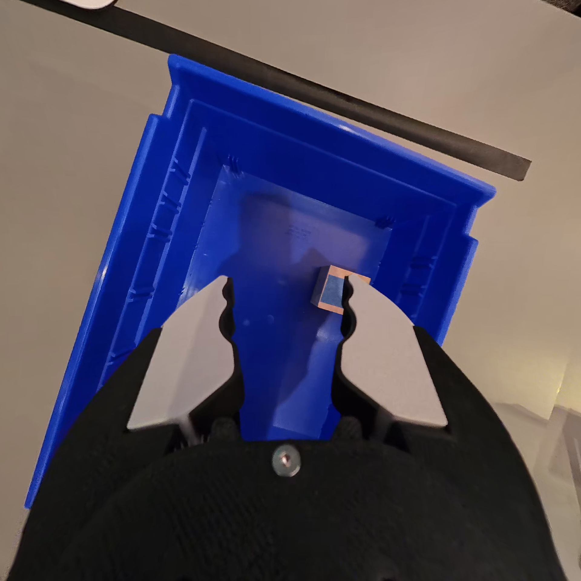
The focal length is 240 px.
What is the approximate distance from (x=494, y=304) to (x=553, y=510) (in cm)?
31.5

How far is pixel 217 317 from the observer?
97 mm

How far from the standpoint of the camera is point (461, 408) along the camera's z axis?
0.210 ft

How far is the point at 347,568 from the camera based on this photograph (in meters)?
0.04

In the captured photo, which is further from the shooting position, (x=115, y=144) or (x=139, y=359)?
(x=115, y=144)

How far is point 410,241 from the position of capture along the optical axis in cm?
21.8

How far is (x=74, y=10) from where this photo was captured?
220 millimetres

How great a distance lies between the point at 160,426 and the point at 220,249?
7.85 inches

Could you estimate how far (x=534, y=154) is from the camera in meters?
0.26

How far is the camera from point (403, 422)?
6.1cm

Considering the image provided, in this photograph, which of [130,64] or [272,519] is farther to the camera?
[130,64]

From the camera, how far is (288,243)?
24.7 cm

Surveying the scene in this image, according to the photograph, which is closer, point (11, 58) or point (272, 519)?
point (272, 519)

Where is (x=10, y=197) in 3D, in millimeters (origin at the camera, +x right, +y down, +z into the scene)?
(-258, -86, 225)

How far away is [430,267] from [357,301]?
111 millimetres

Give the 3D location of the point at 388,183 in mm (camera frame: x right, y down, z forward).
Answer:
(73, -80, 182)

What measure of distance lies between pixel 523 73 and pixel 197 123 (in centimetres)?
34.0

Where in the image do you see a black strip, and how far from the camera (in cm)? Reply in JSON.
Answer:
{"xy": [344, 105], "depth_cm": 24.5}
